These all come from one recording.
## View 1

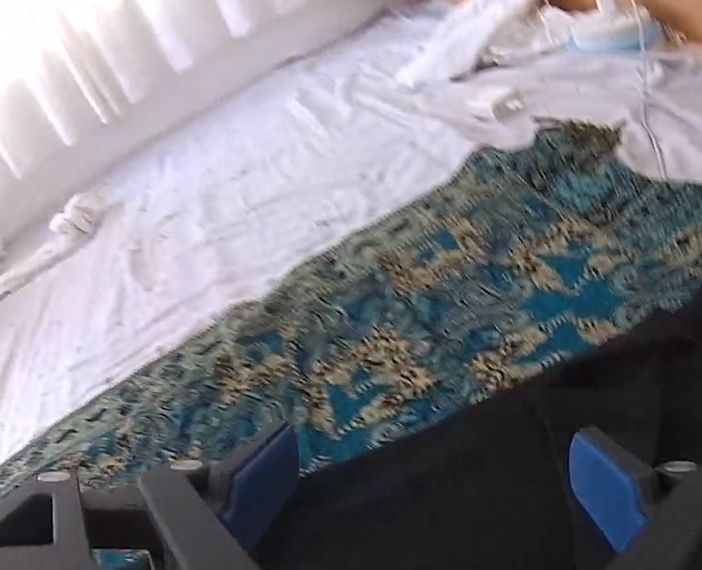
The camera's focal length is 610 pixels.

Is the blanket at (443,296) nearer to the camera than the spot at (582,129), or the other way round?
the blanket at (443,296)
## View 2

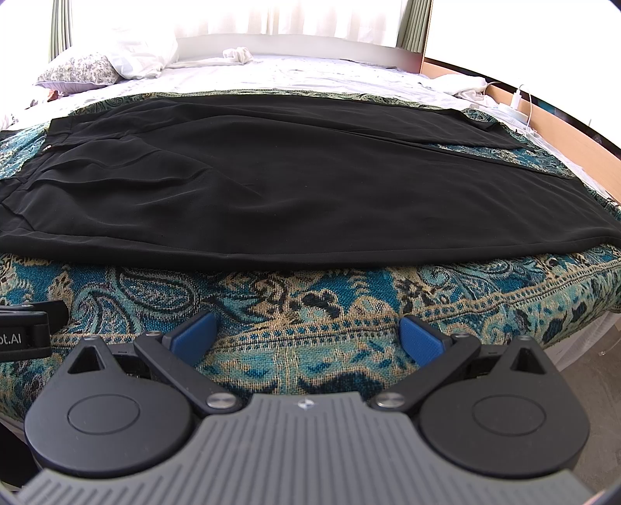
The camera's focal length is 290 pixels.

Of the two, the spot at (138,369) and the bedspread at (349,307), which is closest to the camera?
the spot at (138,369)
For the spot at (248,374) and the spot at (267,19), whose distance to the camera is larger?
the spot at (267,19)
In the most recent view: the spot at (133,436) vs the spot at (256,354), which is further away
the spot at (256,354)
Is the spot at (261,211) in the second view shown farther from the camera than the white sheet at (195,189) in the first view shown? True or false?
false
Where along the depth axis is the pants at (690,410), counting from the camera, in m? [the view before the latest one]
approximately 0.336m
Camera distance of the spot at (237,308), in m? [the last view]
approximately 0.145m
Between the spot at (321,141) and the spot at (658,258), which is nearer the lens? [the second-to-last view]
the spot at (658,258)
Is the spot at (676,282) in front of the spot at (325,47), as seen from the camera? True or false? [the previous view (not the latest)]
true
